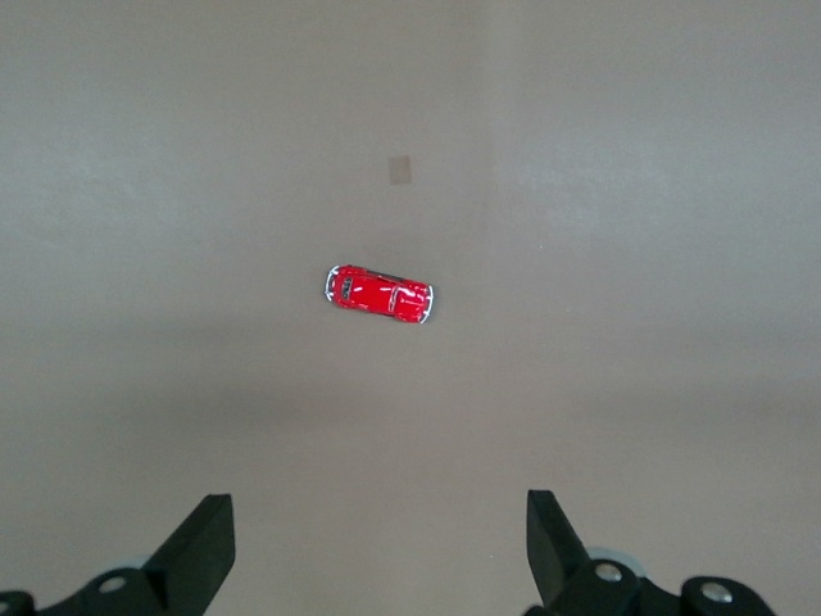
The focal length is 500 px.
TCP correction for the car ... 2.2 inches left / 2.2 inches up
estimated depth of the car ... 21.2 inches
